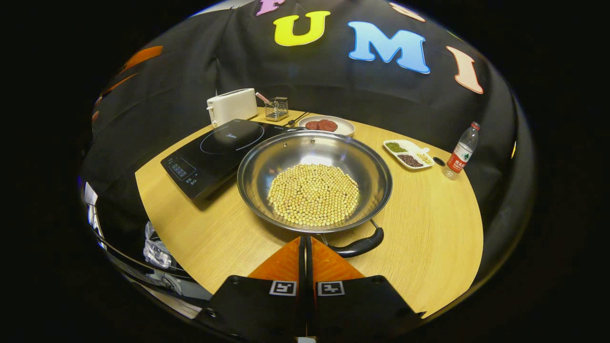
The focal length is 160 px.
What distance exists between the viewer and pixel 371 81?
0.50m

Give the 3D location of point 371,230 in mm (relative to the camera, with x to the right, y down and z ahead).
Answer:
(116, 111, 235)

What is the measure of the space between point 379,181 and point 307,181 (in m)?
0.14

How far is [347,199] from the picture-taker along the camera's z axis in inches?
10.79

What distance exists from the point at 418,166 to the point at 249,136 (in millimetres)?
497

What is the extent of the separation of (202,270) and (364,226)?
29.0cm

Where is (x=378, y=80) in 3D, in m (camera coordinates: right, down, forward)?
(0.314, -0.464, 0.484)

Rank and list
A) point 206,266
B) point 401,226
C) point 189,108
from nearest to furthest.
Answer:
point 206,266, point 401,226, point 189,108

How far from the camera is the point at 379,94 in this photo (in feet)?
1.73

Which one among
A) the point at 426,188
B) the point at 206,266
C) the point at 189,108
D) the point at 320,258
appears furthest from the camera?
the point at 189,108

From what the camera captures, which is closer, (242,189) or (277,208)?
(242,189)

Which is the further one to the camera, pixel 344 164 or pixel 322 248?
pixel 344 164

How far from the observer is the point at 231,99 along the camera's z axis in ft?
1.55

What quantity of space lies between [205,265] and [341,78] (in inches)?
32.92

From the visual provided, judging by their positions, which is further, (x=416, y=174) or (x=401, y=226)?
(x=416, y=174)

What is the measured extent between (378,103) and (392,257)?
662 millimetres

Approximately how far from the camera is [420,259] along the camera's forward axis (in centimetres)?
17.1

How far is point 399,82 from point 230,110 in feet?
2.34

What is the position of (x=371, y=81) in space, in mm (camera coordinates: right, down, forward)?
(287, -465, 500)

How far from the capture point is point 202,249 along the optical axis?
0.600ft

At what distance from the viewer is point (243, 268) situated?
171 mm

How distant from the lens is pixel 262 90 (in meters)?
0.74

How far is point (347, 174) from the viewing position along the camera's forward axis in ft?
1.05
